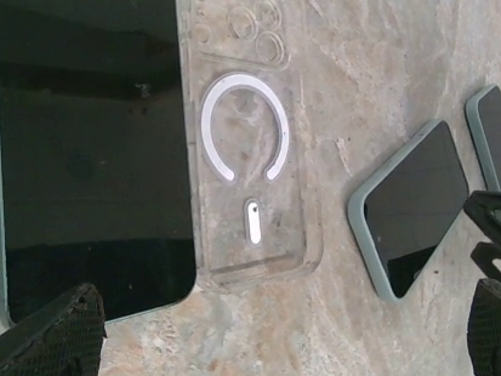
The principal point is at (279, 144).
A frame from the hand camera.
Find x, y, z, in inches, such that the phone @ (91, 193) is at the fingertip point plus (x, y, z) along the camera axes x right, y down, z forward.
-2.7, -0.6, 2.8
